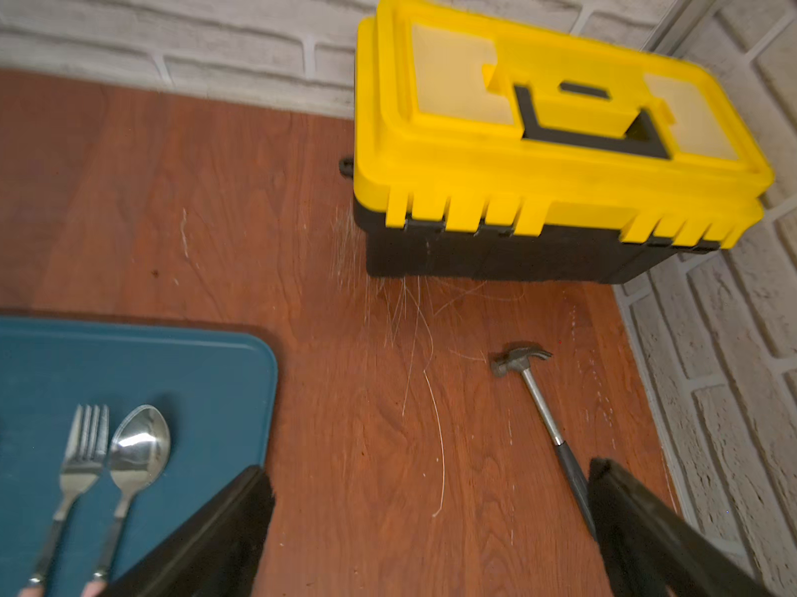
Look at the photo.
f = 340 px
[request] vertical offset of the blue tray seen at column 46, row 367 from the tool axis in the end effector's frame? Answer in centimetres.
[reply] You'd move 7.4cm down.
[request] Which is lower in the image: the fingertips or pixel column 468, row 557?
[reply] Pixel column 468, row 557 is lower in the image.
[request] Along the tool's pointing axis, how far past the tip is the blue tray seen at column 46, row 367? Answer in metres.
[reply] Close to 0.141m.
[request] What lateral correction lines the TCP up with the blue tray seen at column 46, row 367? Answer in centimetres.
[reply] It's 30.2cm left.
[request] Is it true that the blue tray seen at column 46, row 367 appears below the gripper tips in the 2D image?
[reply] No.
